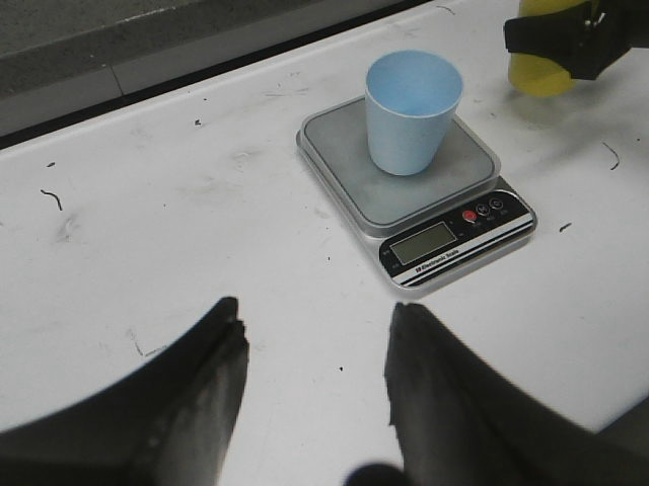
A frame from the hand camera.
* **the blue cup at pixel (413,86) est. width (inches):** 2.8
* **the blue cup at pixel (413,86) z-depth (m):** 0.418
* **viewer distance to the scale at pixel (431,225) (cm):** 42.4
